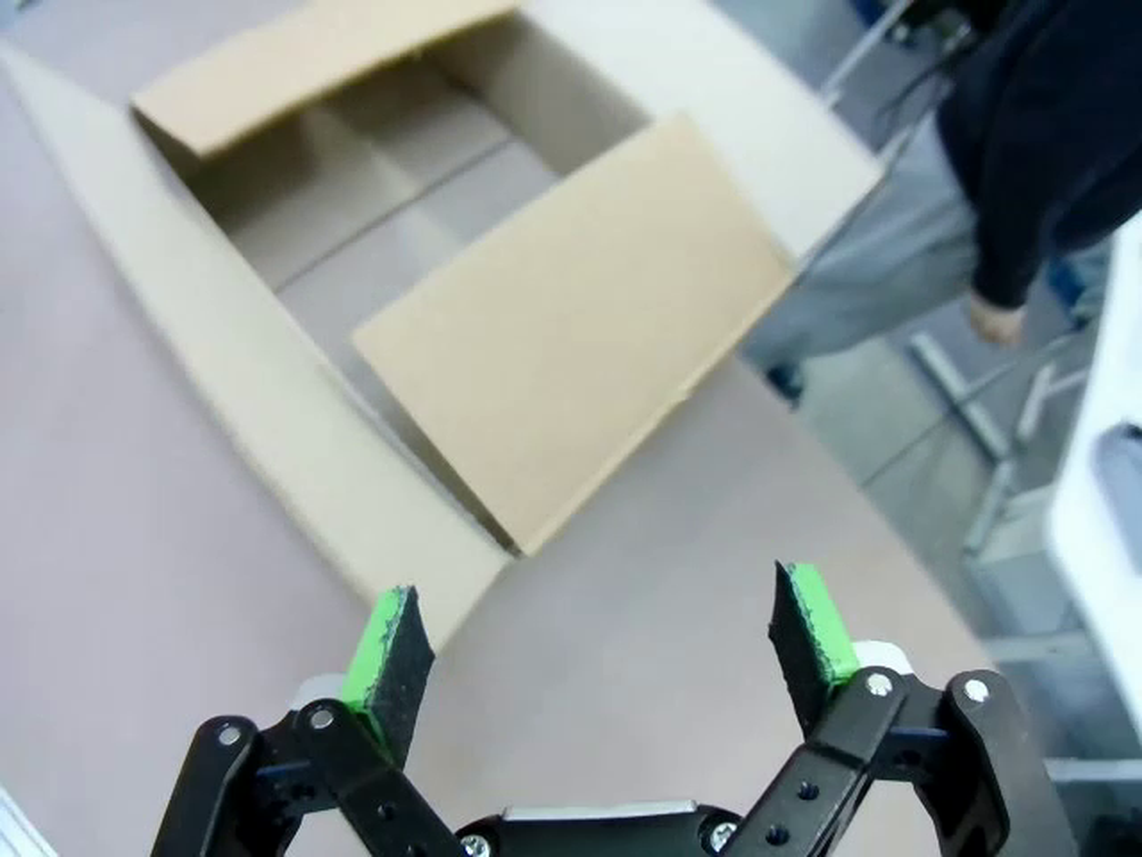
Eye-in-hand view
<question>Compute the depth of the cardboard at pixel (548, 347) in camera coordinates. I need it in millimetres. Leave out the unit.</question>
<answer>295</answer>
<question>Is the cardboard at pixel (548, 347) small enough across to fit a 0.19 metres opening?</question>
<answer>Yes</answer>
